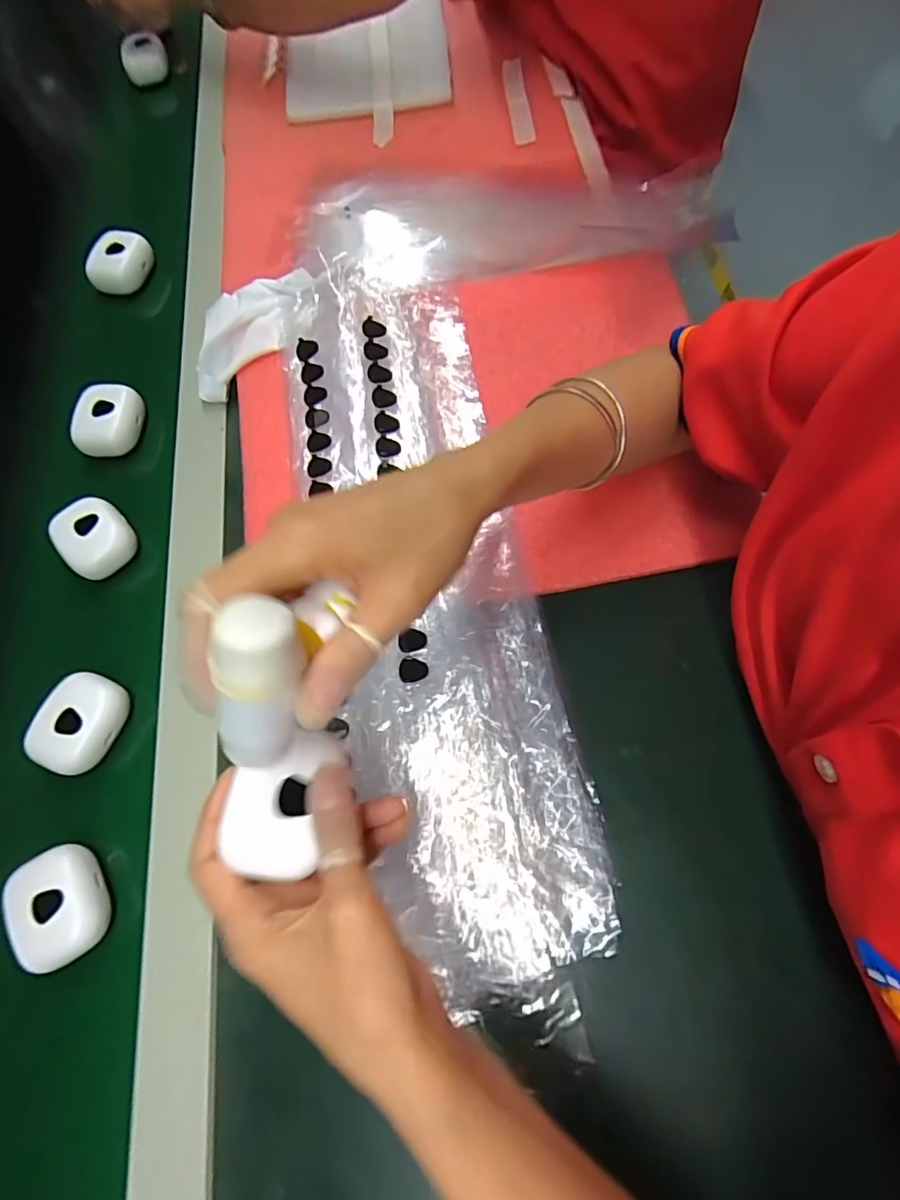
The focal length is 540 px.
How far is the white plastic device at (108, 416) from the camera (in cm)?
42.2
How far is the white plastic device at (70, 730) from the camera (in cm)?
33.7
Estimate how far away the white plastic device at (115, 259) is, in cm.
47.3
